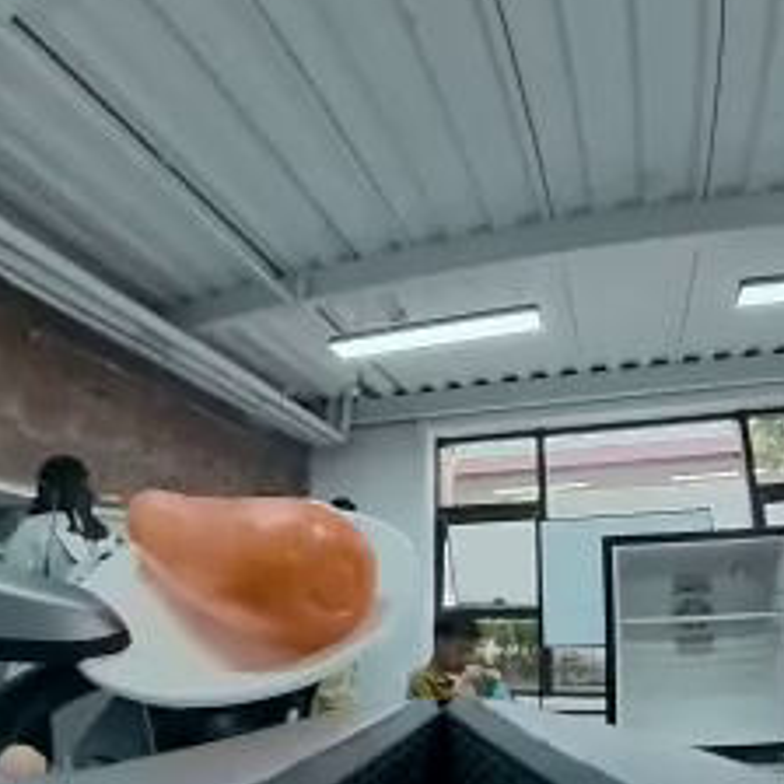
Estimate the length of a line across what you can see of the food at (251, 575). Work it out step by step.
Actual size ≈ 4.3 cm
Opposite edges: (248, 639), (256, 500)
Apparent size = √((256 − 248)² + (639 − 500)²) = 139 px
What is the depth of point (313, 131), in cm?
193.4
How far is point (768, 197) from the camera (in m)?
2.115
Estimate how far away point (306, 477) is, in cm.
461.7
